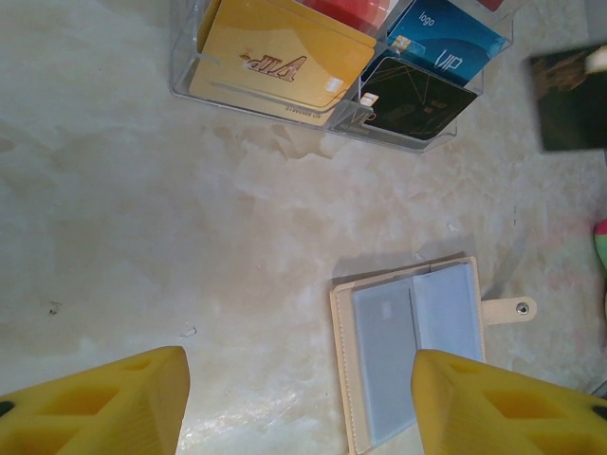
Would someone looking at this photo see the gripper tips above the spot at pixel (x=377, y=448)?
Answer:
Yes.
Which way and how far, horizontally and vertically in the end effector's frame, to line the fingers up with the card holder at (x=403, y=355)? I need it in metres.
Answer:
Go 0.070 metres right and 0.113 metres down.
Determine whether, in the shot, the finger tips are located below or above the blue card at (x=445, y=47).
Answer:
In the shot, the finger tips are below the blue card at (x=445, y=47).
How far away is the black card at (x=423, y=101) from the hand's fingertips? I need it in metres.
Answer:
I estimate 0.206 metres.
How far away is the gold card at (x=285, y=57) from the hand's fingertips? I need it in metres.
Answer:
I estimate 0.152 metres.
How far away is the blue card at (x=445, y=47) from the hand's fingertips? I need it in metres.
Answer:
I estimate 0.215 metres.
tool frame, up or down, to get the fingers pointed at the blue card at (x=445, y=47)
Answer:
In the gripper frame, pointing straight at the blue card at (x=445, y=47) requires the gripper to move up.
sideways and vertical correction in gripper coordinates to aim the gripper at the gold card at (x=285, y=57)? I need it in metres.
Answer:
Move the gripper 0.008 metres left and 0.068 metres up.
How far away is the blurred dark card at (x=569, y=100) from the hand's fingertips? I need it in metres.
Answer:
I estimate 0.166 metres.
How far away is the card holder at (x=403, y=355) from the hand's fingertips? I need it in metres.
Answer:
I estimate 0.178 metres.
